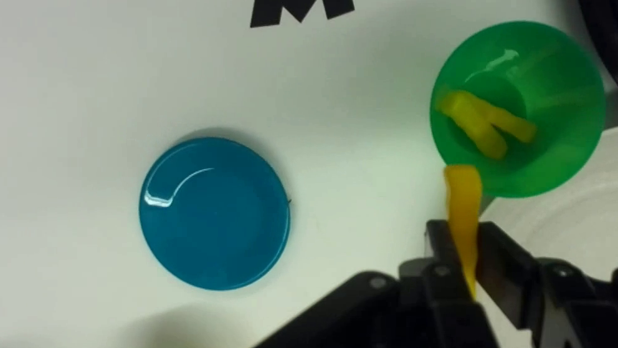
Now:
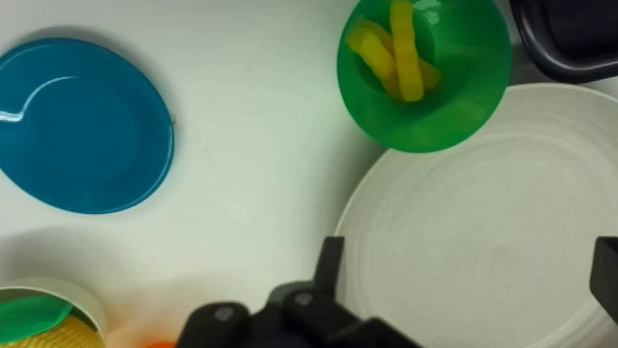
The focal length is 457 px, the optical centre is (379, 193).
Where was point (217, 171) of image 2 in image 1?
[328, 244]
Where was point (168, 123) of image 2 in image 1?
[285, 202]
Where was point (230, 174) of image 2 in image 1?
[340, 246]
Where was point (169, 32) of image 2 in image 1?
[286, 123]
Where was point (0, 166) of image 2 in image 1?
[153, 250]
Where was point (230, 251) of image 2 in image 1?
hidden
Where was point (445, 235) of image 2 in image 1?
hidden
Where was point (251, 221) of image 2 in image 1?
hidden
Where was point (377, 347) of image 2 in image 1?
on the gripper
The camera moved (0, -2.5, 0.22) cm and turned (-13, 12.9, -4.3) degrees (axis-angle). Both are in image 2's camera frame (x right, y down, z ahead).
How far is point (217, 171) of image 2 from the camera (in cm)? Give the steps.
Same point in image 1: (328, 244)
Lens distortion: small
With the camera's turn undone = (328, 244) rotated by (13, -12.9, 4.3) degrees = (219, 131)
Parallax in y = 131 - 171 = -40 px
Pixels from centre = 131 - 193 = -62 px
Depth = (focal length * move down - pixels from centre * move ahead) / parallax = (457 * (-2.5) - (-62) * 0.22) / (-40) = (-1142.5 - (-13.64)) / (-40) = -1128.86 / (-40) = 28.2 cm
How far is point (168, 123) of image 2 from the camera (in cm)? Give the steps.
Same point in image 1: (285, 202)
Lens distortion: small
With the camera's turn undone = (285, 202) rotated by (13, -12.9, 4.3) degrees = (170, 81)
Parallax in y = 81 - 123 = -42 px
Pixels from centre = 81 - 193 = -112 px
Depth = (focal length * move down - pixels from centre * move ahead) / parallax = (457 * (-2.5) - (-112) * 0.22) / (-42) = (-1142.5 - (-24.64)) / (-42) = -1117.86 / (-42) = 26.6 cm
